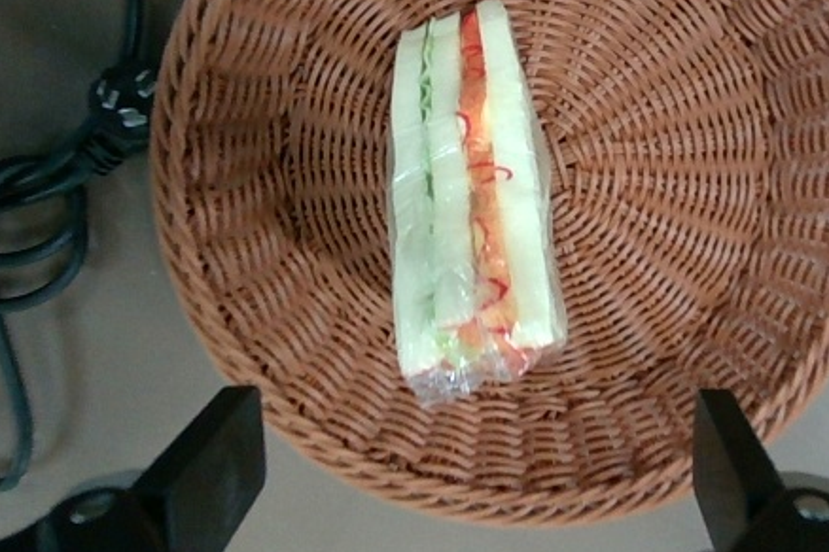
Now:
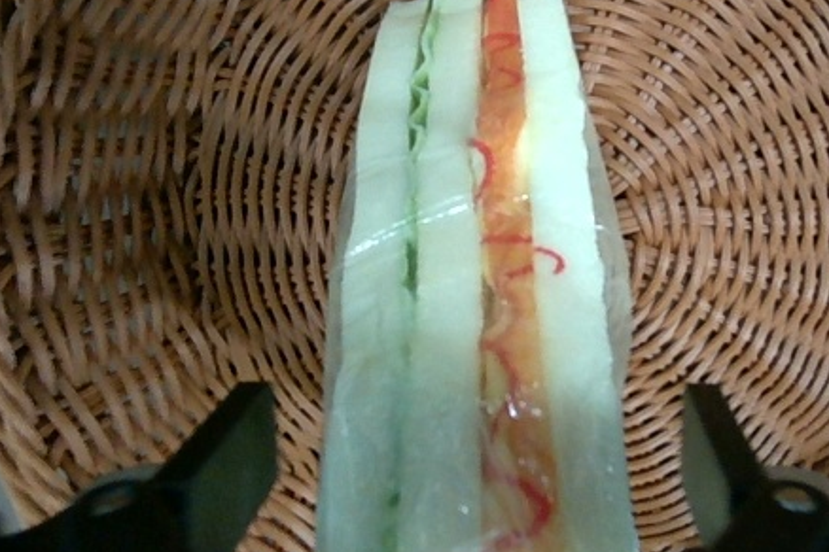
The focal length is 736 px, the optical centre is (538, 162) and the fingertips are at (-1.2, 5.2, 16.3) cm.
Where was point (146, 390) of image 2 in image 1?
[275, 291]
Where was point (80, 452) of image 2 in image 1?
[244, 327]
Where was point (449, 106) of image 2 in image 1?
[443, 93]
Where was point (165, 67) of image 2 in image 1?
[265, 86]
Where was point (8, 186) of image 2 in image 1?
[187, 169]
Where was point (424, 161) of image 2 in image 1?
[431, 126]
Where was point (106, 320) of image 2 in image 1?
[247, 248]
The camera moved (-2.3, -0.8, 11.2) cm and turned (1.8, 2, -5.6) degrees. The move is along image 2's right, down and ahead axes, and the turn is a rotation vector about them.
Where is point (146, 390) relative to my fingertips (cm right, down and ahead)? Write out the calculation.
Same point in image 1: (275, 291)
Lens distortion: small
Without the rotation = (275, 291) rotated by (-1.8, -2, 5.6) degrees = (231, 289)
Shift in y = 289 - 390 = -101 px
Pixels from centre = 289 - 162 = 127 px
Depth = (focal length × move down - pixels from centre × move ahead) / shift = (736 × (-0.8) - 127 × 11.2) / (-101) = (-588.8 - 1422.4) / (-101) = -2011.2 / (-101) = 19.9 cm
Right of the camera = (x - centre x) × depth / focal length = (146 - 538) × 19.9 / 736 = -10.6 cm
Down from the camera = (y - centre y) × depth / focal length = (390 - 162) × 19.9 / 736 = 6.2 cm
Offset = (right, down, depth) - fingertips = (-10.6, 6.2, 19.9) - (-1.2, 5.2, 16.3) = (-9.4, 1.0, 3.6) cm
Between the fingers? no
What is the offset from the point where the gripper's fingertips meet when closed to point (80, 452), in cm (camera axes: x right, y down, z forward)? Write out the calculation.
Same point in image 1: (244, 327)
Lens distortion: small
Without the rotation = (244, 327) rotated by (-1.8, -2, 5.6) degrees = (195, 323)
Shift in y = 323 - 452 = -129 px
Pixels from centre = 323 - 162 = 161 px
Depth = (focal length × move down - pixels from centre × move ahead) / shift = (736 × (-0.8) - 161 × 11.2) / (-129) = (-588.8 - 1803.2) / (-129) = -2392 / (-129) = 18.5 cm
Right of the camera = (x - centre x) × depth / focal length = (80 - 538) × 18.5 / 736 = -11.5 cm
Down from the camera = (y - centre y) × depth / focal length = (452 - 162) × 18.5 / 736 = 7.3 cm
Offset = (right, down, depth) - fingertips = (-11.5, 7.3, 18.5) - (-1.2, 5.2, 16.3) = (-10.3, 2.1, 2.2) cm
Between the fingers? no
